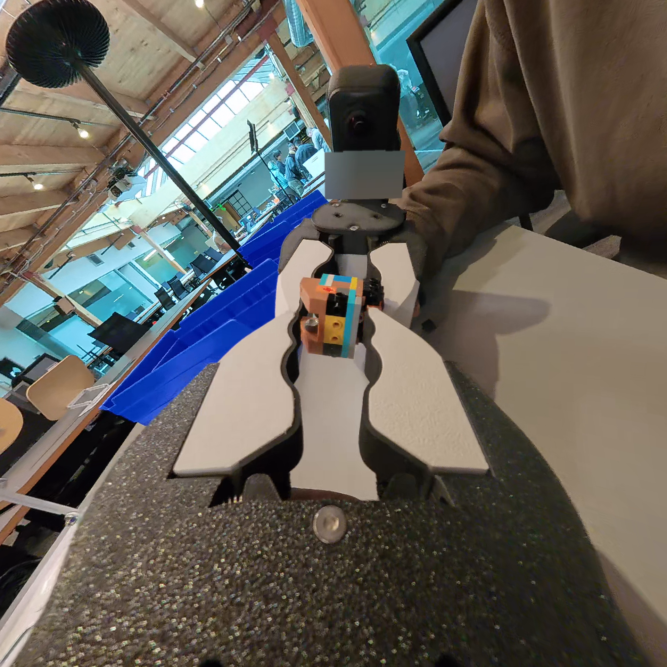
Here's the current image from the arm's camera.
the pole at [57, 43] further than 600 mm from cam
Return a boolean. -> True
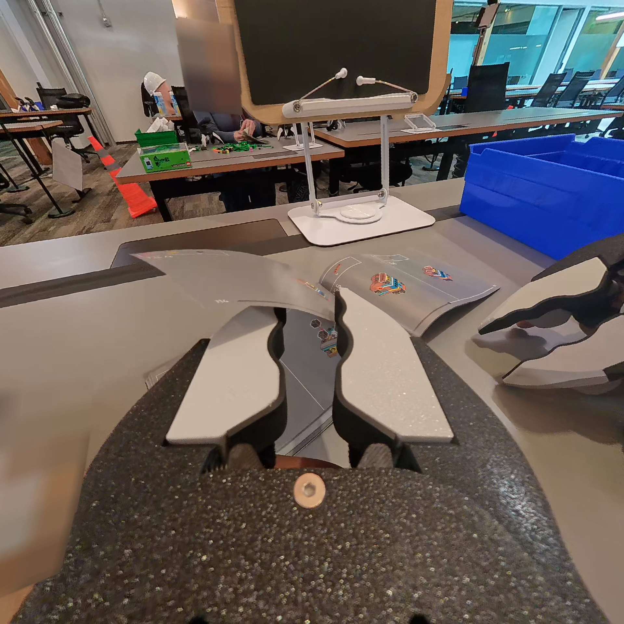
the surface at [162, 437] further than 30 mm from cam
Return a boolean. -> True
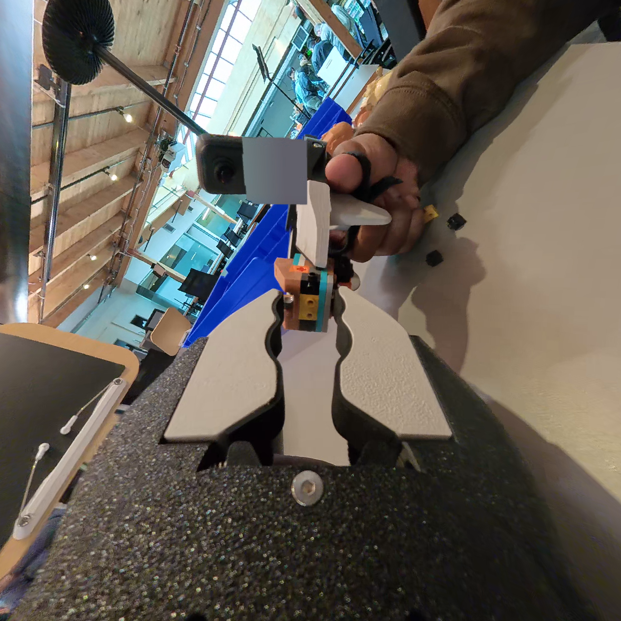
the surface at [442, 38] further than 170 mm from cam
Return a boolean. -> True
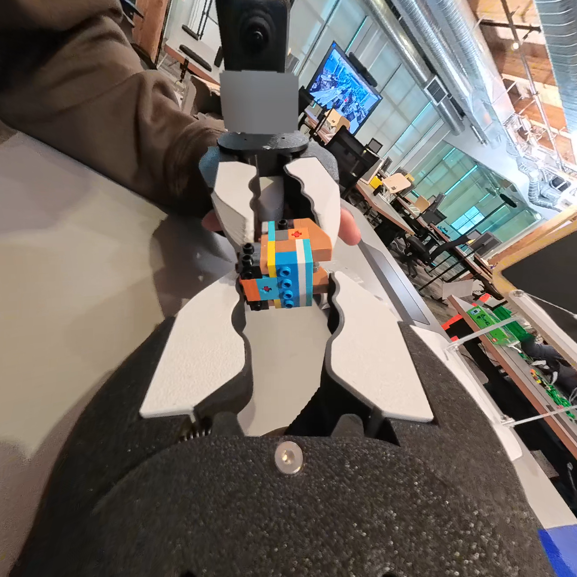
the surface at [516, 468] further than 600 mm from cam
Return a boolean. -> False
